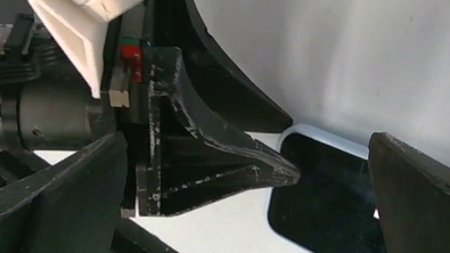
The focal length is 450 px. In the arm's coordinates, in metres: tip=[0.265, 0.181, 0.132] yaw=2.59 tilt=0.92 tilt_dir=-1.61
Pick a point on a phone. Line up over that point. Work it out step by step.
Phone: pixel (328, 214)
Spot straight below the gripper: (364, 97)
Gap right in the image ~ -0.016 m
Gap up in the image ~ -0.068 m
Image right, in the arm's axes = (cos(yaw), sin(yaw)) = (cos(2.59), sin(2.59)) = (-0.852, 0.524)
Image up, in the arm's axes = (-sin(yaw), cos(yaw)) = (-0.524, -0.852)
Move = gap right * image right + gap up * image up = -0.016 * (-0.852, 0.524) + (-0.068) * (-0.524, -0.852) = (0.049, 0.050) m
Goal = tip + move = (0.265, 0.181) + (0.049, 0.050) = (0.314, 0.231) m
Length of the move = sqrt(0.049**2 + 0.050**2) = 0.070 m
Lined up before the move (within 0.02 m)? 0.070 >= 0.02, so no
